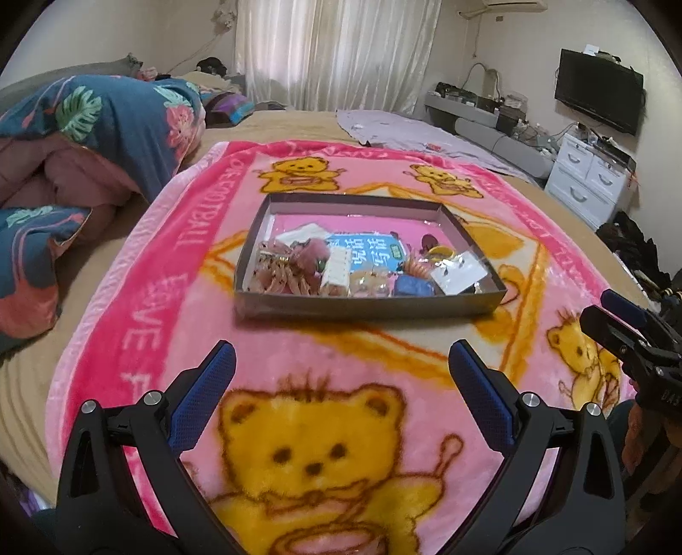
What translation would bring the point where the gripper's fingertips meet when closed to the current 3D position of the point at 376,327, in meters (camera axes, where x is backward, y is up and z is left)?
(-0.130, -0.021, -0.037)

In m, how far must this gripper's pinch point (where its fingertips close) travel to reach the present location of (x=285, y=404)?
0.099

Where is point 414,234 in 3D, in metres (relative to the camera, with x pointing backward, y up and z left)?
(-0.405, 0.060, -0.118)

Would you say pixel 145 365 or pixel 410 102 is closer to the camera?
pixel 145 365

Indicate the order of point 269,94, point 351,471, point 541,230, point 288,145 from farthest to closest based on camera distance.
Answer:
point 269,94, point 288,145, point 541,230, point 351,471

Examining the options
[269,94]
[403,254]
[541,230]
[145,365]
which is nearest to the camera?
[145,365]

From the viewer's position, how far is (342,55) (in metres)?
1.970

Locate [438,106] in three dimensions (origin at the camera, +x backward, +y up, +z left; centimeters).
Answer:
(-230.1, 179.5, -107.2)

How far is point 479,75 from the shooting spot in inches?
86.02

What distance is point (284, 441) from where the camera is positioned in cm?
16.1

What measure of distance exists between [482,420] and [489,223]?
0.508 m

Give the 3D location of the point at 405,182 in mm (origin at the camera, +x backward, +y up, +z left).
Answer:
(-587, 213, -154)

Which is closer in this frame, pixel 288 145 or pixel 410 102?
pixel 288 145

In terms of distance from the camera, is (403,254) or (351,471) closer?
(351,471)

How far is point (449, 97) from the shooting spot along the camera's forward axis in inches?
90.16

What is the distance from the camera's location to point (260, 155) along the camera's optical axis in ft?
2.022

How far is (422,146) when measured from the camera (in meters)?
0.875

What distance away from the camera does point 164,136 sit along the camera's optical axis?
14.77 inches

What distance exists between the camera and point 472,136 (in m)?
1.926

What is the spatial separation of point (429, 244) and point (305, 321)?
0.207m

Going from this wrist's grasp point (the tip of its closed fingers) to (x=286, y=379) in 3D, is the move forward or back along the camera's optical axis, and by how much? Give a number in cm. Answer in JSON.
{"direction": "forward", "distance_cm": 7.5}

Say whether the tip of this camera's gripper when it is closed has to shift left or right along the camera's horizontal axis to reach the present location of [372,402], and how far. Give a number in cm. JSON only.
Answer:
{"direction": "right", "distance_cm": 2.7}

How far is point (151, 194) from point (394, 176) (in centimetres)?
53.8

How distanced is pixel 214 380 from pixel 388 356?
0.580 ft

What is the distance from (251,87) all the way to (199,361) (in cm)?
275.6

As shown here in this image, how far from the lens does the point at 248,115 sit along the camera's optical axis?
1.231m

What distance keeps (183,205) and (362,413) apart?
0.456 meters
